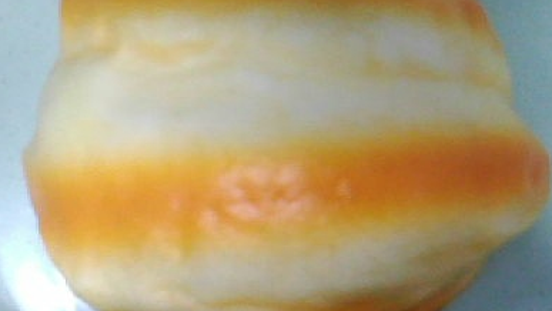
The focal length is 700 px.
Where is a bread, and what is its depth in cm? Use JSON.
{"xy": [280, 156], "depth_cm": 7.8}
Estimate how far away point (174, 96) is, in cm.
8.1
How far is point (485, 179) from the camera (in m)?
0.089
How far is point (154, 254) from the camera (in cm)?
8.0
